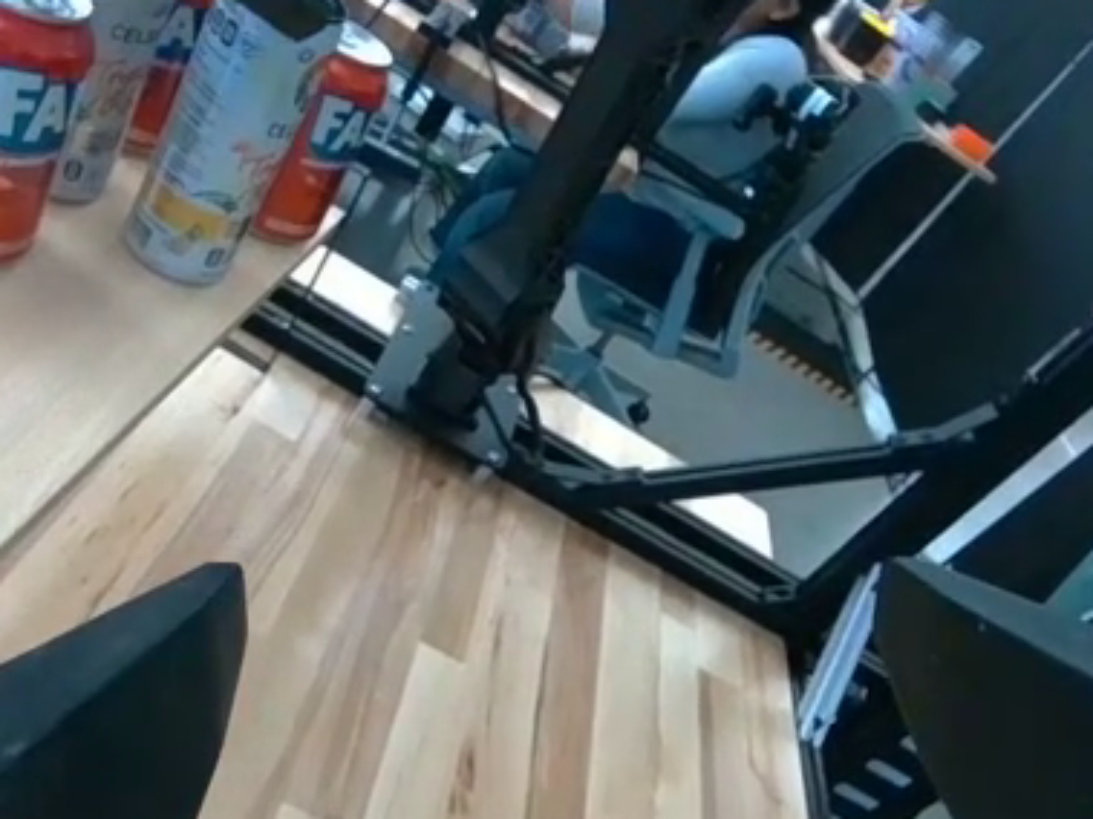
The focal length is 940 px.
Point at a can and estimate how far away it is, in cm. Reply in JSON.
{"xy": [353, 85], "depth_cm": 49.9}
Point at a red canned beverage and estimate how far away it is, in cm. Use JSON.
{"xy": [1, 41], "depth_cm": 34.9}
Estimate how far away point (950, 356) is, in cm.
384.2
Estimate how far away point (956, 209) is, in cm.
459.2
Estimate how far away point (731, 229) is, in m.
1.90
